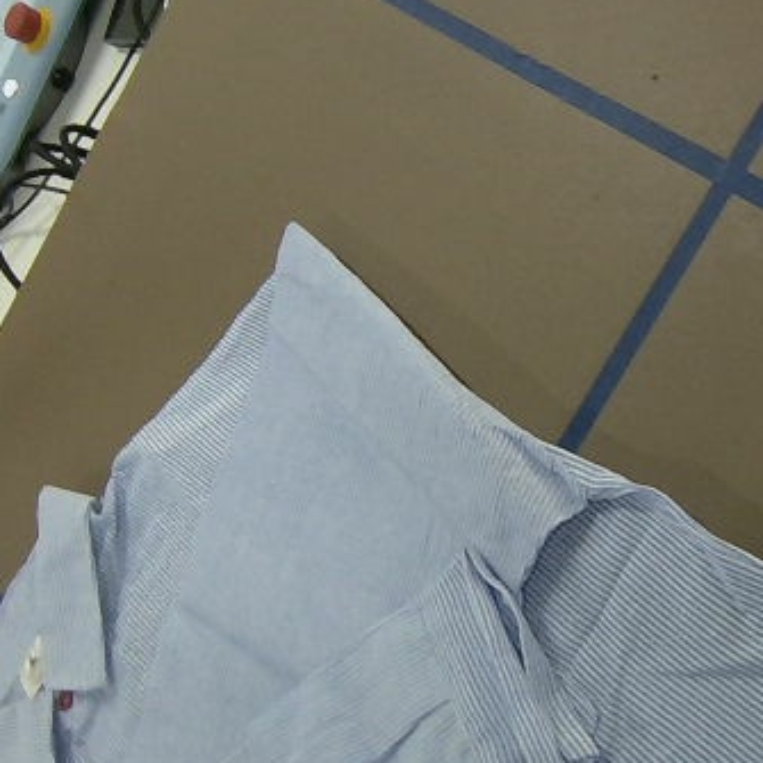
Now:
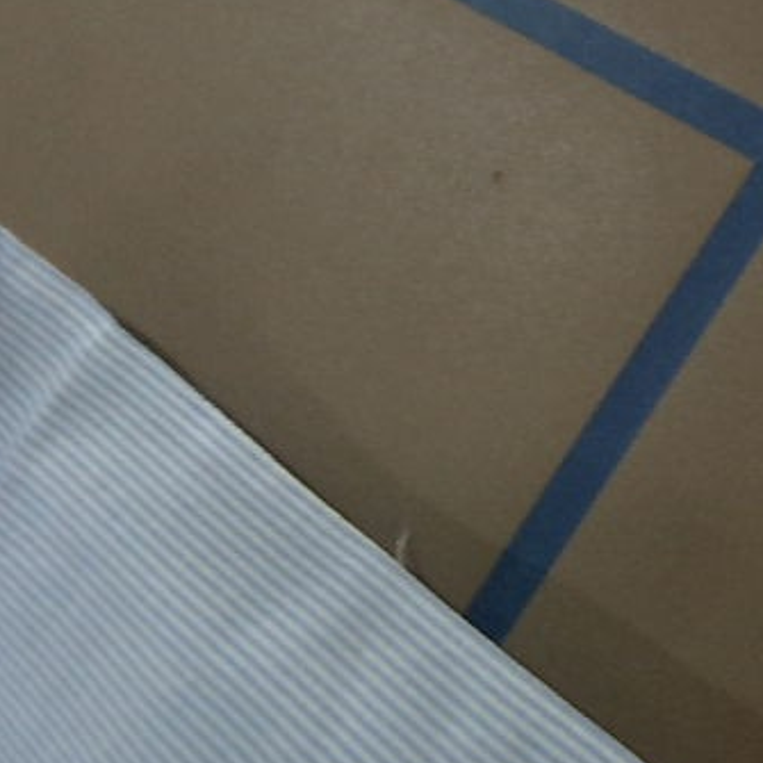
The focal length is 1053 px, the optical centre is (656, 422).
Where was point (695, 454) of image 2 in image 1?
[680, 327]
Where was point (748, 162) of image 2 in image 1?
[709, 183]
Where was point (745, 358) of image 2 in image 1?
[704, 280]
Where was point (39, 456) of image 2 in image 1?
[385, 346]
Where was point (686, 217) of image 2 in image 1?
[680, 212]
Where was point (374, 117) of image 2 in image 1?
[538, 171]
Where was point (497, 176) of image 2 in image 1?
[595, 197]
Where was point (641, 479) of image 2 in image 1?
[655, 341]
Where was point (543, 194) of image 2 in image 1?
[615, 205]
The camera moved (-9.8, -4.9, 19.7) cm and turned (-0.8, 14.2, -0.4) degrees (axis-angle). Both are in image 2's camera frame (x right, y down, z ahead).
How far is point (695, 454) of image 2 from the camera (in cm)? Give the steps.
In image 1: (680, 327)
Lens distortion: small
Without the rotation = (680, 327) rotated by (0.8, -14.2, 0.4) degrees = (416, 309)
Shift in x = 416 − 695 = -279 px
Pixels from centre = 416 − 656 = -240 px
Depth = (focal length × move right − pixels from centre × move ahead) / shift = (1053 × (-9.8) − (-240) × 19.7) / (-279) = (-10319.4 − (-4728)) / (-279) = -5591.4 / (-279) = 20.0 cm
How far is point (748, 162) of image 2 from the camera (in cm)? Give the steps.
In image 1: (709, 183)
Lens distortion: small
Without the rotation = (709, 183) rotated by (0.8, -14.2, 0.4) degrees = (447, 162)
Shift in x = 447 − 748 = -301 px
Pixels from centre = 447 − 656 = -209 px
Depth = (focal length × move right − pixels from centre × move ahead) / shift = (1053 × (-9.8) − (-209) × 19.7) / (-301) = (-10319.4 − (-4117.3)) / (-301) = -6202.1 / (-301) = 20.6 cm
